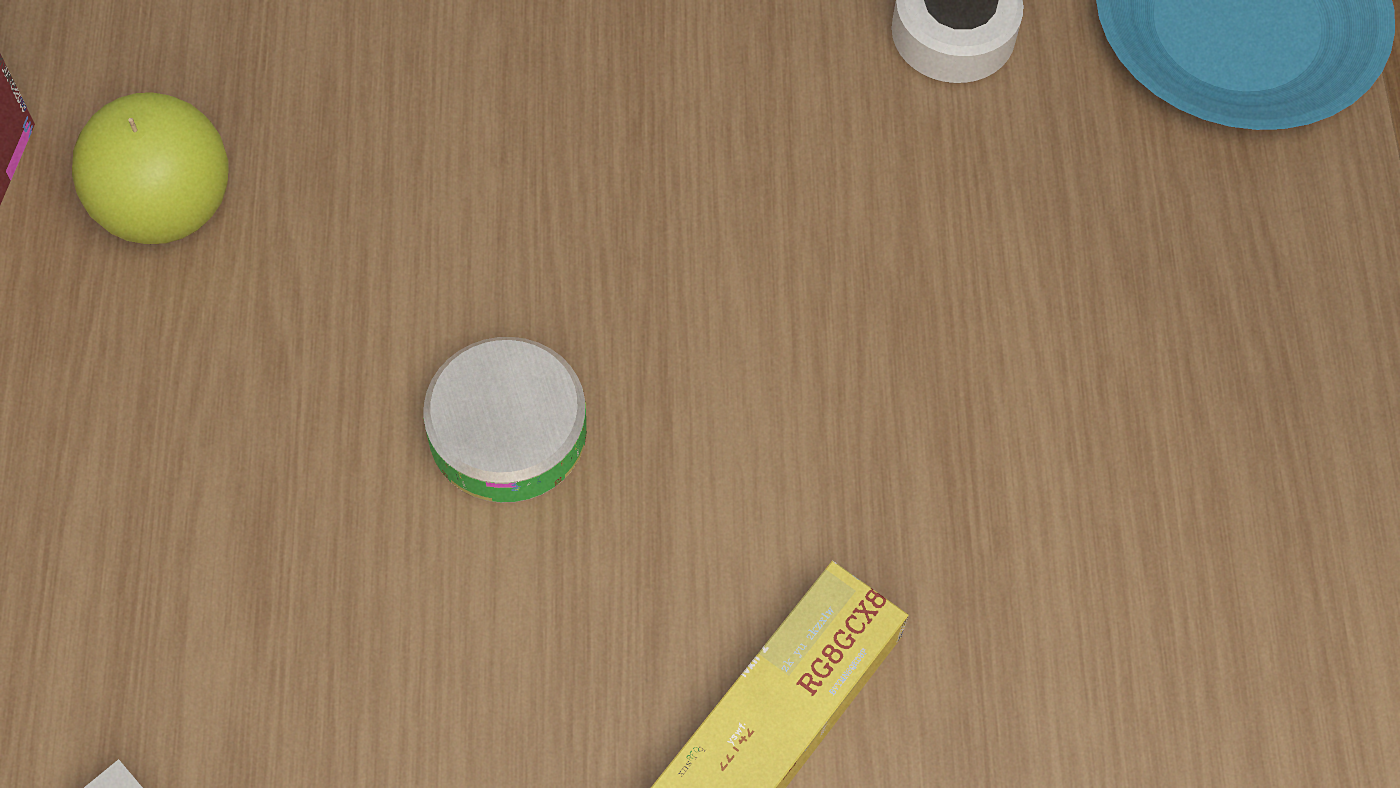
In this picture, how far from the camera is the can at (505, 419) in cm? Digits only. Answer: 107
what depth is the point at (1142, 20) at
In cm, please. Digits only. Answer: 122
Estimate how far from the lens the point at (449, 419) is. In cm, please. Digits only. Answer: 107
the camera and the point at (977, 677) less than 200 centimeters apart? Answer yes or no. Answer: yes
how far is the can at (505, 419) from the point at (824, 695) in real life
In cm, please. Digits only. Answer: 22
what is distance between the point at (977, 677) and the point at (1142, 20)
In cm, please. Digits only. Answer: 42
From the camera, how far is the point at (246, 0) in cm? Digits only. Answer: 123
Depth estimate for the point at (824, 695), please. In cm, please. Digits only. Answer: 101
